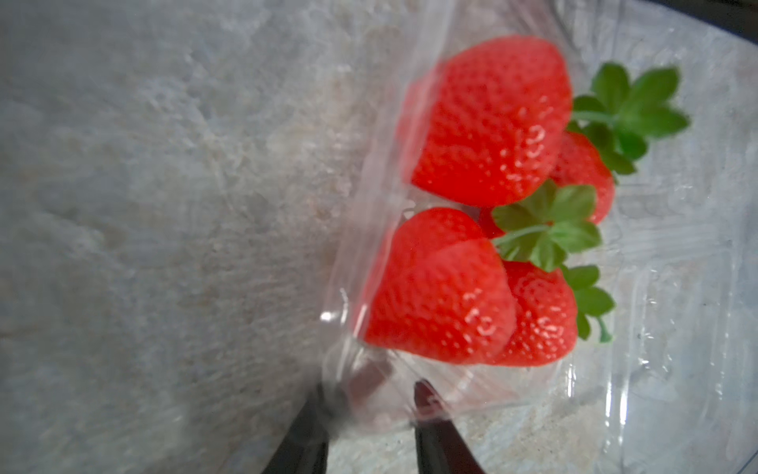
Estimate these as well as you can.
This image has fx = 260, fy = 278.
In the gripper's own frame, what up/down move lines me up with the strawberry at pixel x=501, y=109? 3.4 inches up
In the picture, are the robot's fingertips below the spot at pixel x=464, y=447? No
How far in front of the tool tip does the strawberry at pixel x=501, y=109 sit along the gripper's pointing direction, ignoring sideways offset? 0.6 inches
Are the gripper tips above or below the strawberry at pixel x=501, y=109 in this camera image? Below
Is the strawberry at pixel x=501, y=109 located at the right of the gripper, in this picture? Yes
